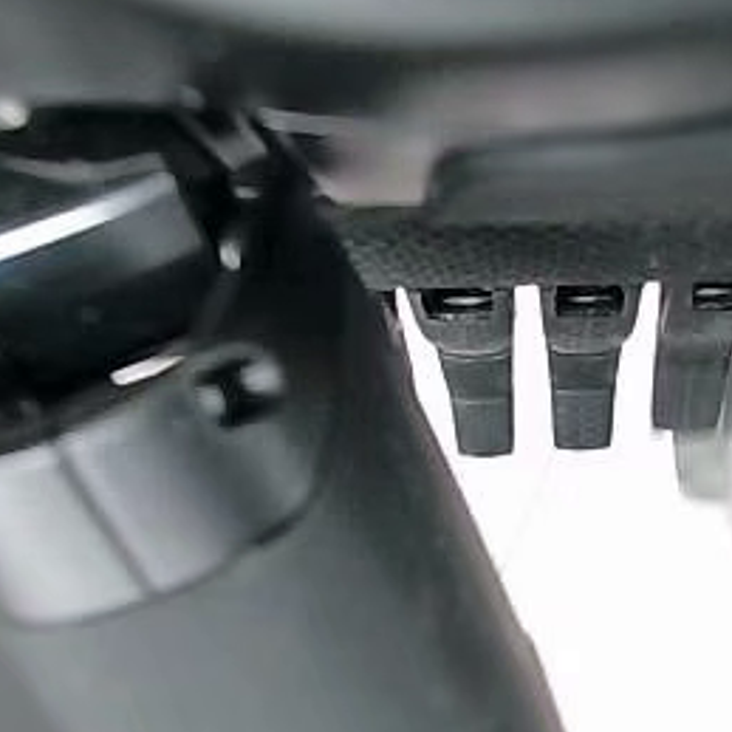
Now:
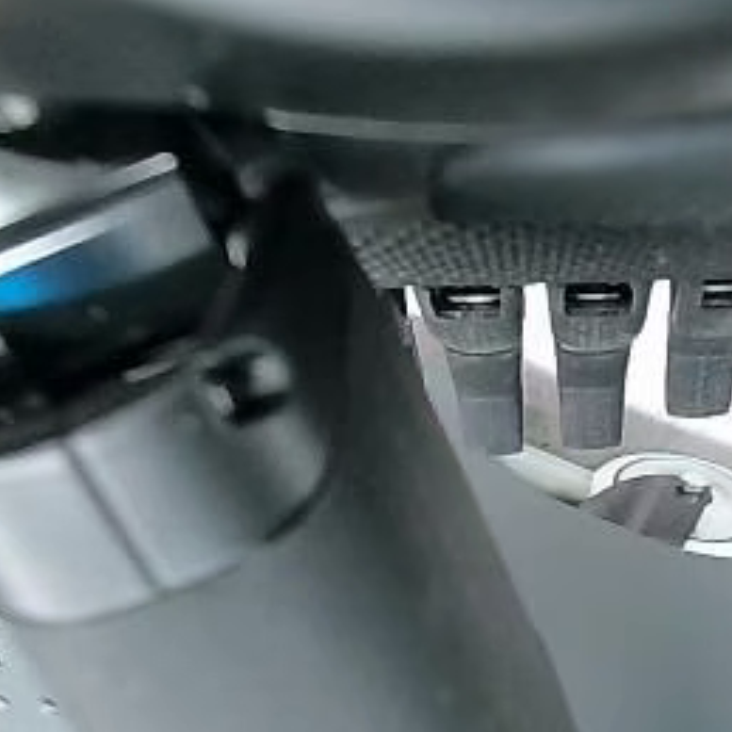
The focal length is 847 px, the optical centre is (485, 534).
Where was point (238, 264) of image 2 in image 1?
on the gripper
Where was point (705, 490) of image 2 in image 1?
out of view
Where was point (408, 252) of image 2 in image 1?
on the gripper
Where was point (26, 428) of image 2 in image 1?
on the gripper
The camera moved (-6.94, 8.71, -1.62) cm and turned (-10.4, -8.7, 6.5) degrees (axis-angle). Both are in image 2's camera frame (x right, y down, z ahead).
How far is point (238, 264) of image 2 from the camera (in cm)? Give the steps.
Match in image 1: it moves with the camera, so can't triangulate
Estimated depth ≈ 5.5 cm
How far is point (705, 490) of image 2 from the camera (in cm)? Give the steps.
Match in image 1: out of view, so can't triangulate
Estimated depth ≈ 63.7 cm
